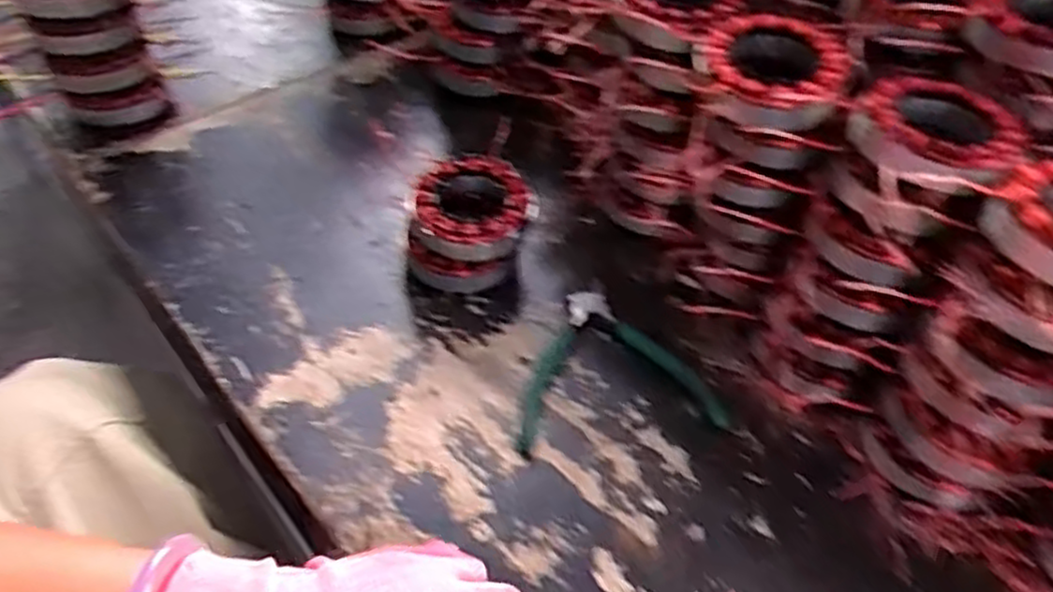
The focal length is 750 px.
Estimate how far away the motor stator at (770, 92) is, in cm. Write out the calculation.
Edges: (704, 70), (851, 70)
True size across the view ≈ 9.1 cm
Size in the image = 851 - 704 = 147 px
Depth = focal length × true size / size in the image = 750 × 9.1 / 147 = 46.4 cm
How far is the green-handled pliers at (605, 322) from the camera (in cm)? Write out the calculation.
Edges: (517, 423), (731, 424)
True size across the view ≈ 14.7 cm
Size in the image = √((731 - 517)² + (424 - 423)²) = 214 px
Depth = focal length × true size / size in the image = 750 × 14.7 / 214 = 51.5 cm
